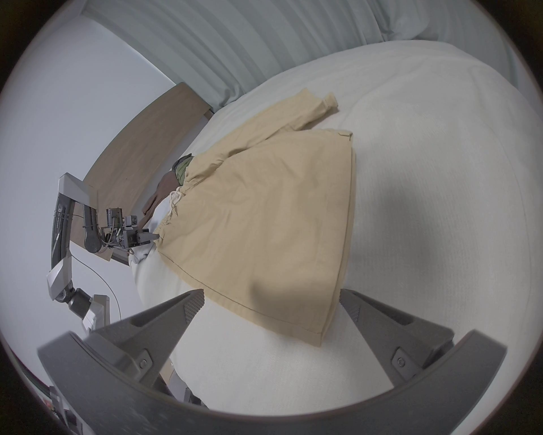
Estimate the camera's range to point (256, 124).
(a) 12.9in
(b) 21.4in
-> a
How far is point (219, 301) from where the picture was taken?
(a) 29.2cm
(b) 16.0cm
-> b
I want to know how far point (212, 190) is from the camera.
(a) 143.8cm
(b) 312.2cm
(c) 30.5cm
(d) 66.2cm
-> c
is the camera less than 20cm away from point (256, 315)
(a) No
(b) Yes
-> b
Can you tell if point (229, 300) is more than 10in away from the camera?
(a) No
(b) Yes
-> a
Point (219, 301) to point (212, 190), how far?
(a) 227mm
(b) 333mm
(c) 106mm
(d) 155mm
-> a
